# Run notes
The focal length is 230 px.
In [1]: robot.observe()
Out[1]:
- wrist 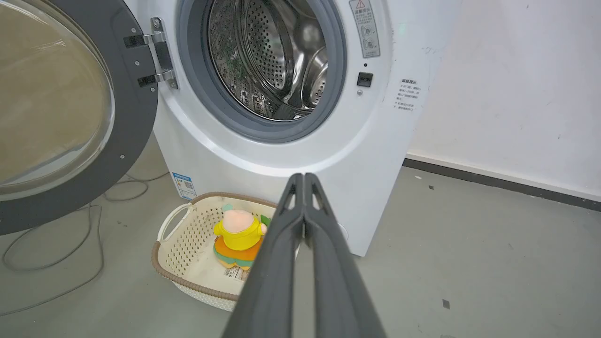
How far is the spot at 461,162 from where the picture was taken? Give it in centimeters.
It's 89.4cm away.
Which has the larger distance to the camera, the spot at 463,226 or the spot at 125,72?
The spot at 463,226 is further.
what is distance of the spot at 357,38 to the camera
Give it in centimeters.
Maybe 34.3cm.
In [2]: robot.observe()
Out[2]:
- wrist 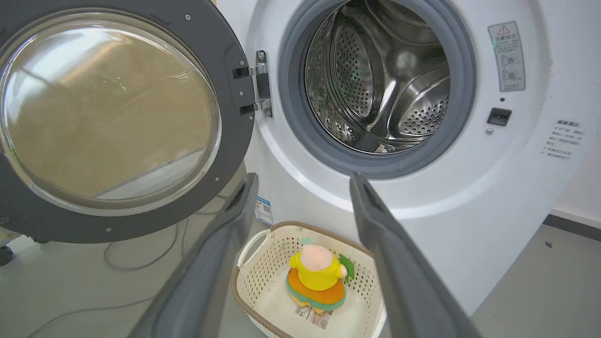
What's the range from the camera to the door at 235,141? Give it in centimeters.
48.5cm, roughly.
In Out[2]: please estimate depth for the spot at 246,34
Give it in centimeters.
44.5cm or so.
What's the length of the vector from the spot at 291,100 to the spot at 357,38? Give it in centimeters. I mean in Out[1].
It's about 52.7cm.
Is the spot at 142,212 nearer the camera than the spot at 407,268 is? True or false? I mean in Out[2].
false
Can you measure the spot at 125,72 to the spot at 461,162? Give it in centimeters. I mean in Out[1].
Straight line: 108.3cm.
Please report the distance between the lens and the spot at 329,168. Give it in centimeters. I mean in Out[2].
That's 51.1cm.
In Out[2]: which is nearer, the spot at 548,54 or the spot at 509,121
The spot at 548,54 sits closer.
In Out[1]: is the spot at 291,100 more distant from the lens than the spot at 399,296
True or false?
true
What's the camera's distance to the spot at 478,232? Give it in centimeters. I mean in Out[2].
Approximately 36.5cm.
